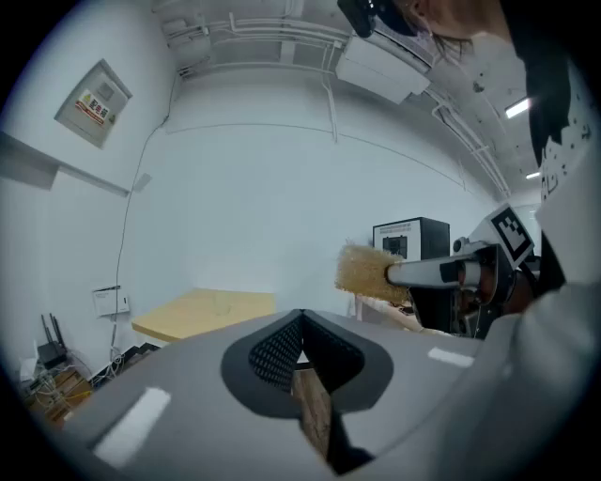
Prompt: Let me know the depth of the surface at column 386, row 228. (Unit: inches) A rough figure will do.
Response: Around 33 in.

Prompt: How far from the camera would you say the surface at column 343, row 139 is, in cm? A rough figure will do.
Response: 110 cm.

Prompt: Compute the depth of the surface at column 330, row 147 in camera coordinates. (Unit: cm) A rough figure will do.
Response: 108 cm, roughly.

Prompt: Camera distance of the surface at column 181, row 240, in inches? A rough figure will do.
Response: 36 in or so.

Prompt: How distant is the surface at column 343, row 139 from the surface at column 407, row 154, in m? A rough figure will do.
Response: approx 0.76 m

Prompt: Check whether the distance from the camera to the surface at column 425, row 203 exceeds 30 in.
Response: yes

